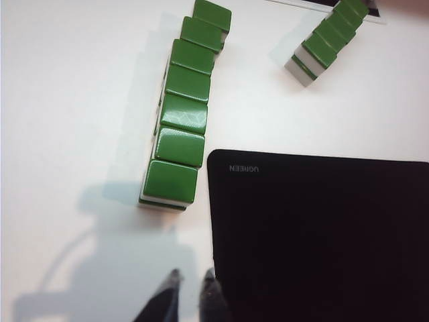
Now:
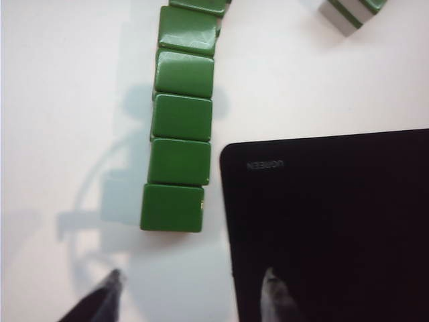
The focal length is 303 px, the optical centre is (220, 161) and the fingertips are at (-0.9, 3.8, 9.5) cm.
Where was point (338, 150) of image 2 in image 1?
[301, 166]
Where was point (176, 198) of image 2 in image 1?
[175, 173]
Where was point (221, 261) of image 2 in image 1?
[204, 245]
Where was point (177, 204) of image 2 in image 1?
[175, 178]
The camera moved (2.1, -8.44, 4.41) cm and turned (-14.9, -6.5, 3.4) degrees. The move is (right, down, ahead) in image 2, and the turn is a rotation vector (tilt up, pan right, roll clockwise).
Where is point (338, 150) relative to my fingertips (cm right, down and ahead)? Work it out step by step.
Same point in image 1: (301, 166)
Lens distortion: small
With the camera's turn undone = (301, 166) rotated by (14.9, 6.5, -3.4) degrees = (340, 78)
Disparity in y = 78 − 150 = -72 px
Pixels from centre = 78 − 161 = -83 px
Depth = (focal length × move down − pixels from centre × move ahead) / disparity = (303 × (-8.44) − (-83) × 4.41) / (-72) = (-2557.32 − (-366.03)) / (-72) = -2191.29 / (-72) = 30.4 cm
Right of the camera = (x − centre x) × depth / focal length = (338 − 220) × 30.4 / 303 = 11.8 cm
Down from the camera = (y − centre y) × depth / focal length = (150 − 161) × 30.4 / 303 = -1.1 cm
From the fingertips = (right, down, depth) − fingertips = (11.8, -1.1, 30.4) − (-0.9, 3.8, 9.5) = (12.7, -4.9, 20.9) cm
Would the fingertips close on that exact spot? no
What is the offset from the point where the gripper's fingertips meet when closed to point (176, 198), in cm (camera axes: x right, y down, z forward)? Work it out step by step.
Same point in image 1: (175, 173)
Lens distortion: small
With the camera's turn undone = (175, 173) rotated by (14.9, 6.5, -3.4) degrees = (208, 95)
Disparity in y = 95 − 198 = -103 px
Pixels from centre = 95 − 161 = -66 px
Depth = (focal length × move down − pixels from centre × move ahead) / disparity = (303 × (-8.44) − (-66) × 4.41) / (-103) = (-2557.32 − (-291.06)) / (-103) = -2266.26 / (-103) = 22.0 cm
Right of the camera = (x − centre x) × depth / focal length = (176 − 220) × 22.0 / 303 = -3.2 cm
Down from the camera = (y − centre y) × depth / focal length = (198 − 161) × 22.0 / 303 = 2.7 cm
From the fingertips = (right, down, depth) − fingertips = (-3.2, 2.7, 22.0) − (-0.9, 3.8, 9.5) = (-2.3, -1.1, 12.5) cm
Would the fingertips close on that exact spot? no
